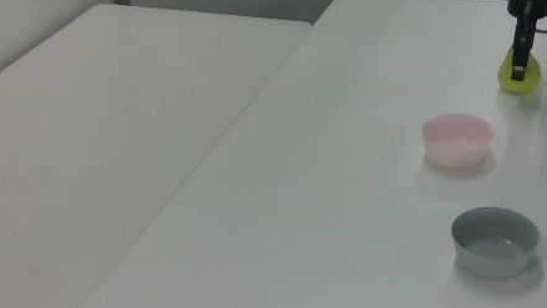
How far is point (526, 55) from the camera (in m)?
1.341
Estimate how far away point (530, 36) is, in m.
1.350
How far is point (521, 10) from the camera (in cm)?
132.0
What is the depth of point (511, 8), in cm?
133.5
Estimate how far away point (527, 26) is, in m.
1.334
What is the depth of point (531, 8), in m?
1.311
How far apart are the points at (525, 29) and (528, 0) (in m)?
0.051
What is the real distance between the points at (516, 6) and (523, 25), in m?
0.036
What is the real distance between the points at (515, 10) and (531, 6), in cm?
3.0
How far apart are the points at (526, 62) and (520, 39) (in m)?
0.050
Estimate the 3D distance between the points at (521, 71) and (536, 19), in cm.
10.3
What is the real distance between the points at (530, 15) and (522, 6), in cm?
2.1
